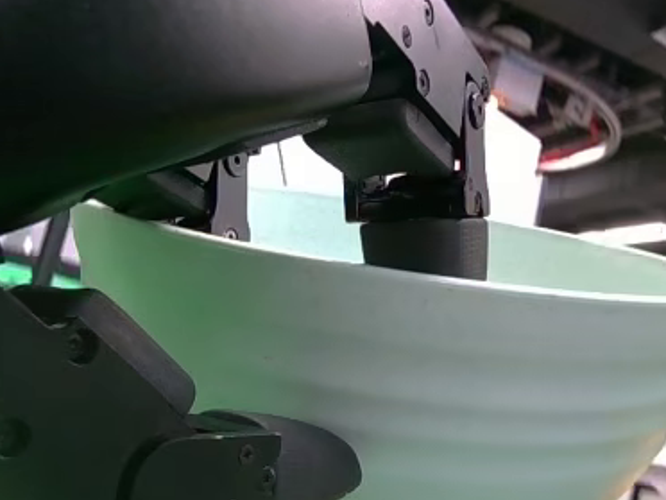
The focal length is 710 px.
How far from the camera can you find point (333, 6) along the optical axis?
0.349 feet

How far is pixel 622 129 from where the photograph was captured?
194.68 inches

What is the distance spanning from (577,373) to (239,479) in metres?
0.083

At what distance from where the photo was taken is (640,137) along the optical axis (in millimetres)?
5235

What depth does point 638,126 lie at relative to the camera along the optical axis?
191.20 inches

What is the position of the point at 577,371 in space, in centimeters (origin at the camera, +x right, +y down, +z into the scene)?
(5.7, 2.9, 16.0)

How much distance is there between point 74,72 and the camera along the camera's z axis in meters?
0.080

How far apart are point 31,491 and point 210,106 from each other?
58 millimetres

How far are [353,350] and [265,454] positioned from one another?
0.035m

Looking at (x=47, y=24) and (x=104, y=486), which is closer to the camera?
(x=47, y=24)

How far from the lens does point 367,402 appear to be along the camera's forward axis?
15.9 centimetres

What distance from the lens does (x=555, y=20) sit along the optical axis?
13.730 feet

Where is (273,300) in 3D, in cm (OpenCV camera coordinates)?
(-1.3, 1.1, 16.0)

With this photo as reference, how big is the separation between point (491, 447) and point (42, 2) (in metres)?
0.131

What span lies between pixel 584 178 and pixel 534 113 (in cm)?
86.1

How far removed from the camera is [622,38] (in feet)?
13.542

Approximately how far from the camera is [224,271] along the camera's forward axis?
161mm

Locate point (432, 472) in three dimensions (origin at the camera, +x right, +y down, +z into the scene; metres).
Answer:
(0.024, 0.053, 0.164)

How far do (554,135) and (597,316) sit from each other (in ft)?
18.132
